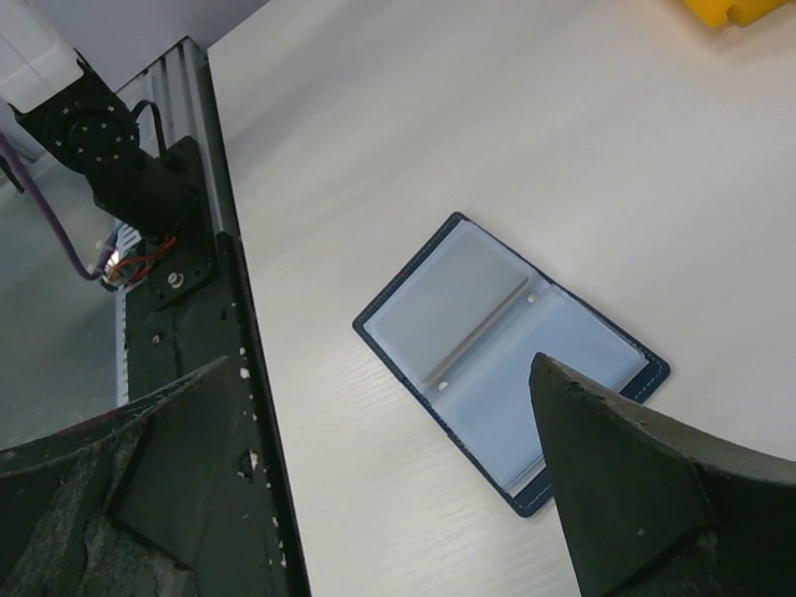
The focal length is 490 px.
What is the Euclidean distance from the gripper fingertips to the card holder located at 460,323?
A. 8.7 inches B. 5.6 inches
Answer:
B.
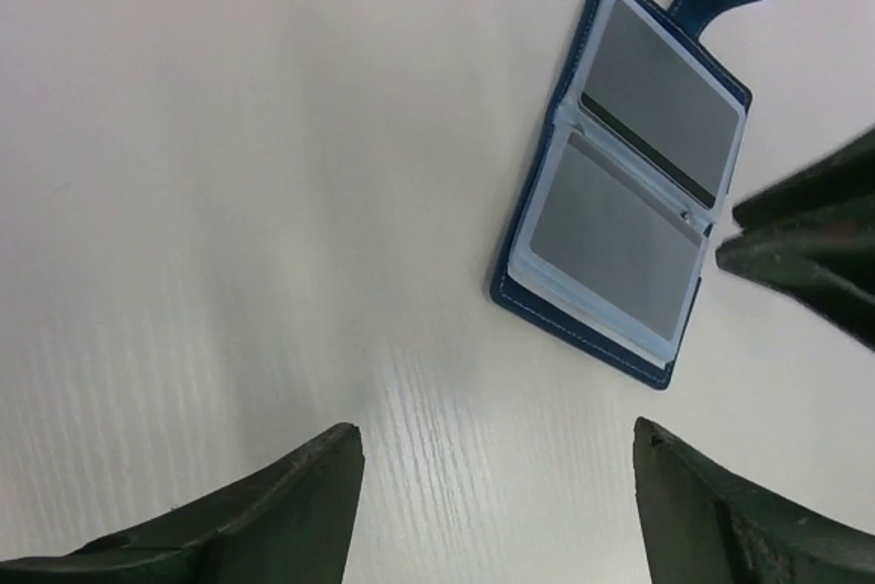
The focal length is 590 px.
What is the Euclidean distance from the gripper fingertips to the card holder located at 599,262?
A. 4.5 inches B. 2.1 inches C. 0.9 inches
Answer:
A.
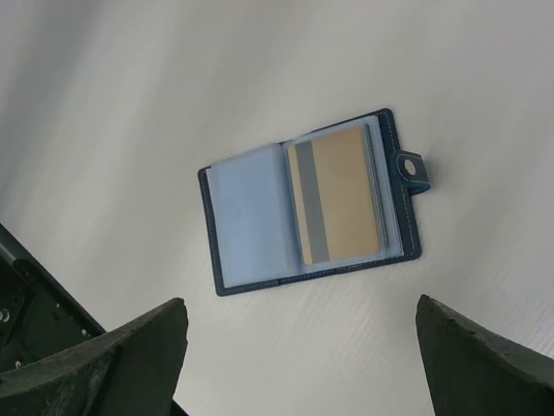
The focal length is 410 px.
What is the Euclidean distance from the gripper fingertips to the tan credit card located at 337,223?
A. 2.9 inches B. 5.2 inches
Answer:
B.
